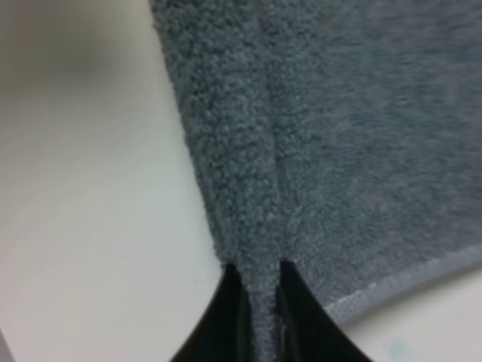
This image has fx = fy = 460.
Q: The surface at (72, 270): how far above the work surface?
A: approx. 0 mm
